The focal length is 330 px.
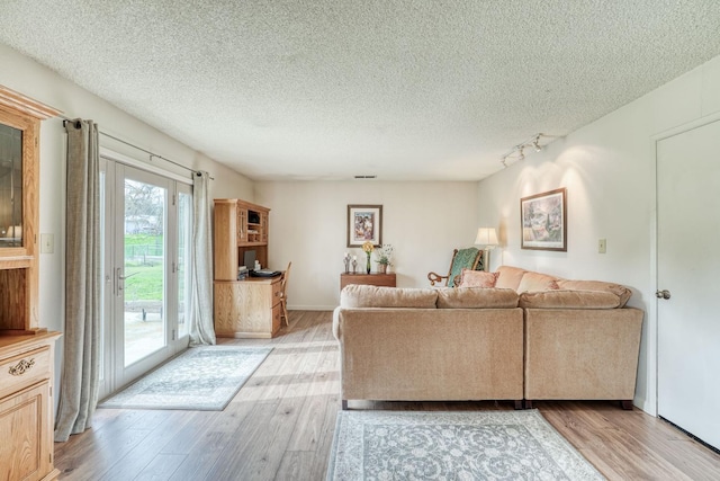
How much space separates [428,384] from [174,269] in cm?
297

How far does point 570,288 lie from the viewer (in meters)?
3.04

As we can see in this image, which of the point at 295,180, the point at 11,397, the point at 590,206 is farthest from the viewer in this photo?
the point at 295,180

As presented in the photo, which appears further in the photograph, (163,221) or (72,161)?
(163,221)

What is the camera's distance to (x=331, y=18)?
1661 mm

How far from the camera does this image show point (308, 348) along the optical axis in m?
3.99

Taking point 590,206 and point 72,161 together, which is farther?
point 590,206

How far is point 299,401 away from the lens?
106 inches

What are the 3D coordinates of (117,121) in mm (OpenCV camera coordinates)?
(-2047, -1007, 2807)

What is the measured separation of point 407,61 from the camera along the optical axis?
6.72 ft

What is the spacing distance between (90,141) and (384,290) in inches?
94.6

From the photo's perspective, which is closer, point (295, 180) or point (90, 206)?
point (90, 206)

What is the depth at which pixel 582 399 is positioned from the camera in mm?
2547

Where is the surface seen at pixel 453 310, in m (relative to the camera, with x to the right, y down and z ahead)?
(0.72, 0.53, 2.54)

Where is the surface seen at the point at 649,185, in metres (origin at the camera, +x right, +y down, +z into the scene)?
(2.17, -0.41, 2.49)

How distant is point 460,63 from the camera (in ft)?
6.79

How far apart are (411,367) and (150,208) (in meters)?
2.89

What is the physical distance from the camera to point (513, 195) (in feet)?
15.4

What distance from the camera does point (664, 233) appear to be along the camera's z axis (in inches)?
93.8

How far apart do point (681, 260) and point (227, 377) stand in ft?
12.2

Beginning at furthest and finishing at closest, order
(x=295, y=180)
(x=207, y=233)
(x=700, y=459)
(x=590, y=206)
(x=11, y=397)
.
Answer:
1. (x=295, y=180)
2. (x=207, y=233)
3. (x=590, y=206)
4. (x=700, y=459)
5. (x=11, y=397)

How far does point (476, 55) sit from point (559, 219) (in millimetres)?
2306

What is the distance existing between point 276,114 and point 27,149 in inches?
66.4
